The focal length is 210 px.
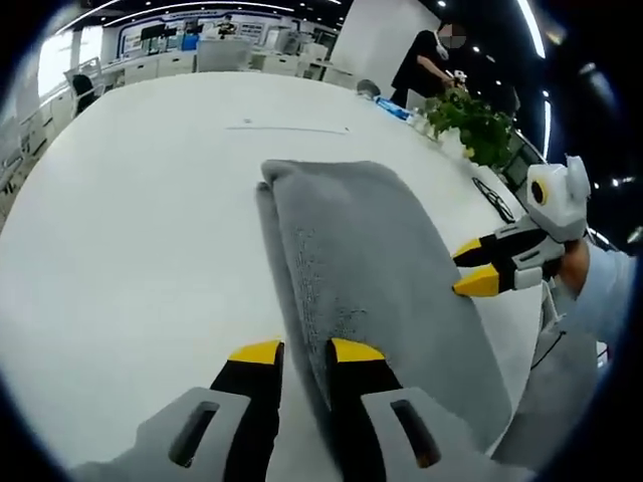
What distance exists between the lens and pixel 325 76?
9.442 feet

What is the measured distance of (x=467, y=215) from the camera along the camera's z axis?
34.8 centimetres

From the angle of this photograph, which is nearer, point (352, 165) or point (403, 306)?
point (403, 306)

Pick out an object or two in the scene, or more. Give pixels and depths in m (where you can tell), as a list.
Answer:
- leafy plant (470, 129): 0.484 m
- smooth white table (121, 230)
- grey towel (372, 261): 0.158 m

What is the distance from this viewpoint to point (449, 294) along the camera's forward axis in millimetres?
165

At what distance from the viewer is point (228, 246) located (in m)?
0.157

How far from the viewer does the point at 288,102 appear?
420 mm

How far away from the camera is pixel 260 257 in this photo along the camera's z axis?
0.159 meters

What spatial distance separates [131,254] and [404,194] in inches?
11.09

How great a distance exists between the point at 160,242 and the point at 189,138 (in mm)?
182

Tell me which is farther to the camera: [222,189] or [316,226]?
[222,189]

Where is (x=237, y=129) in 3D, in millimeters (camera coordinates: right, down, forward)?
(-117, -177, 276)

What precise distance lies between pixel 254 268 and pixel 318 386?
0.307ft

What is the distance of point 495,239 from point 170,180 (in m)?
0.362

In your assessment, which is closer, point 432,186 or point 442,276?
point 442,276

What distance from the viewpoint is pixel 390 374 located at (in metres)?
0.069

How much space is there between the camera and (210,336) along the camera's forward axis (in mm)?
113

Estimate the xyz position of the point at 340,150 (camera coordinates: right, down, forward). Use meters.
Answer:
(0.041, -0.152, 0.316)
